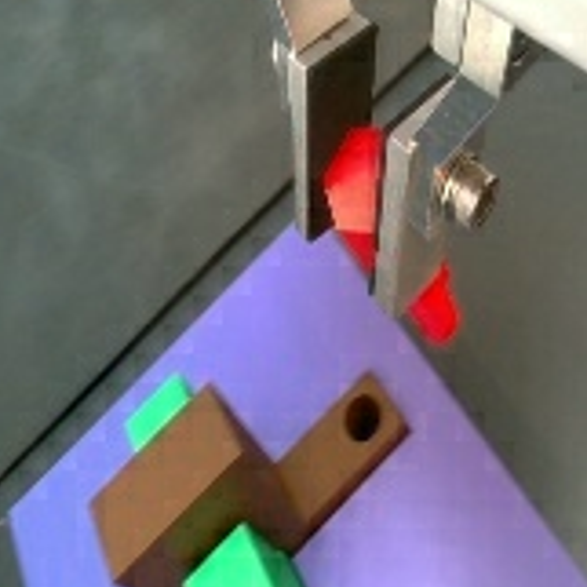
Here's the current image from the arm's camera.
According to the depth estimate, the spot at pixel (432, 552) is 9.7 in from the camera.
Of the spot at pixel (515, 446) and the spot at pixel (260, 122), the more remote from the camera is the spot at pixel (260, 122).
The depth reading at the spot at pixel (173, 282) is 17.2 in.
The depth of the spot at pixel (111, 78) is 16.5 in.
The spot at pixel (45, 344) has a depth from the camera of 16.8 in.
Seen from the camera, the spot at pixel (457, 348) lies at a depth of 13.5 in.
